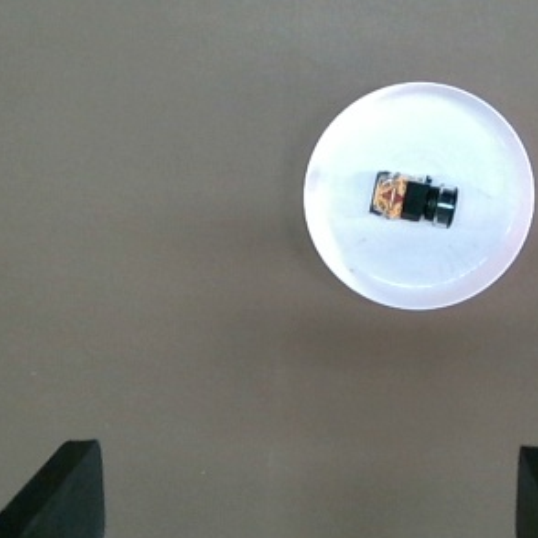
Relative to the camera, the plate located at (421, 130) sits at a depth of 57.7 cm.
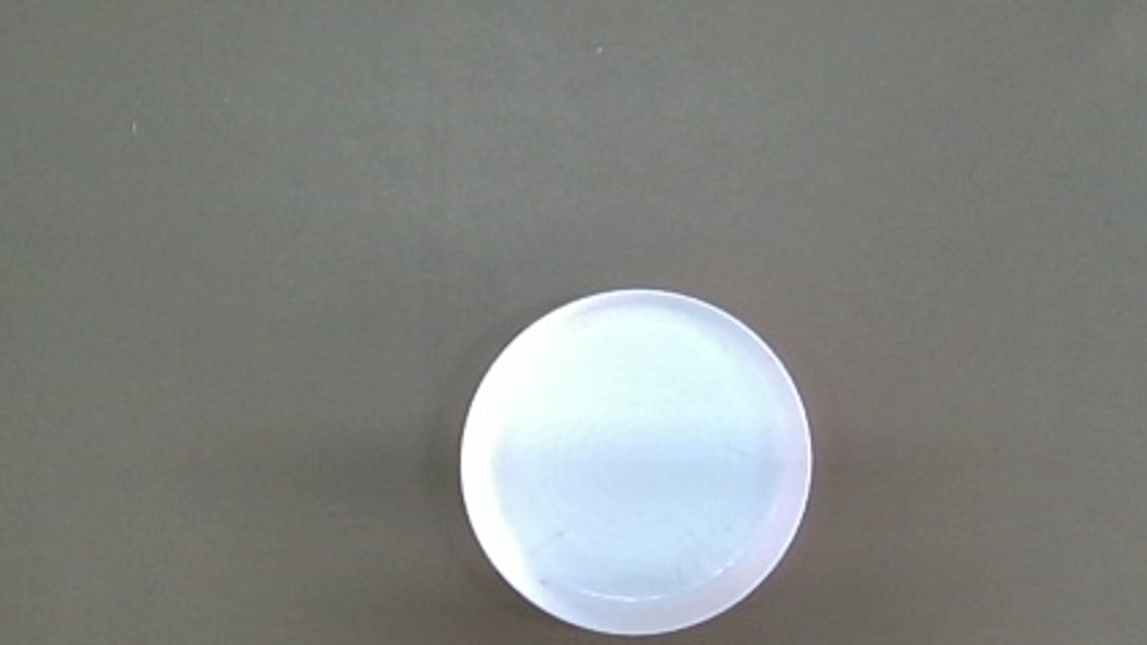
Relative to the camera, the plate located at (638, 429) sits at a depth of 56.7 cm.
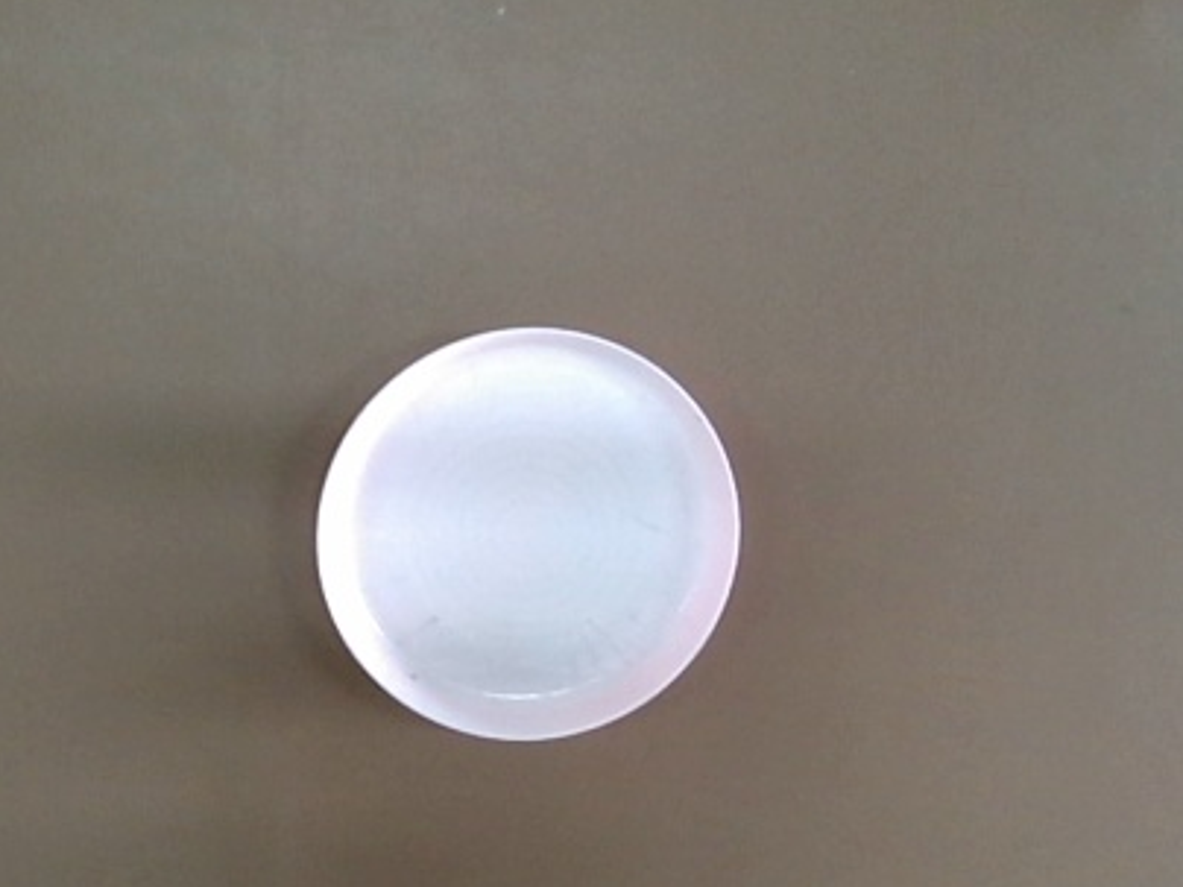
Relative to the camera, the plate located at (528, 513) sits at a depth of 50.7 cm.
